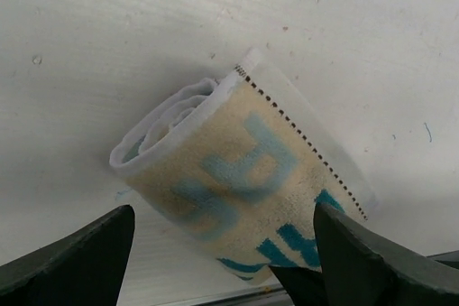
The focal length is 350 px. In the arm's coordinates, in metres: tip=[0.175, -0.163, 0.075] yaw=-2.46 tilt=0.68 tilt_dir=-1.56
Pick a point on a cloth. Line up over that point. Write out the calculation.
Cloth: at (234, 159)
Going straight down, the gripper lands at: (210, 194)
Offset right in the image ~ 0.011 m
Offset up in the image ~ 0.017 m
Image right, in the arm's axes = (cos(yaw), sin(yaw)) = (cos(-2.46), sin(-2.46)) = (-0.777, -0.630)
Image up, in the arm's axes = (-sin(yaw), cos(yaw)) = (0.630, -0.777)
Move = offset right * image right + offset up * image up = 0.011 * (-0.777, -0.630) + 0.017 * (0.630, -0.777) = (0.002, -0.020) m
New position = tip + move = (0.175, -0.163) + (0.002, -0.020) = (0.177, -0.183) m
Distance to move = sqrt(0.002**2 + (-0.020)**2) = 0.02010 m
Lined up already (within 0.02 m)? 0.02010 >= 0.02, so no
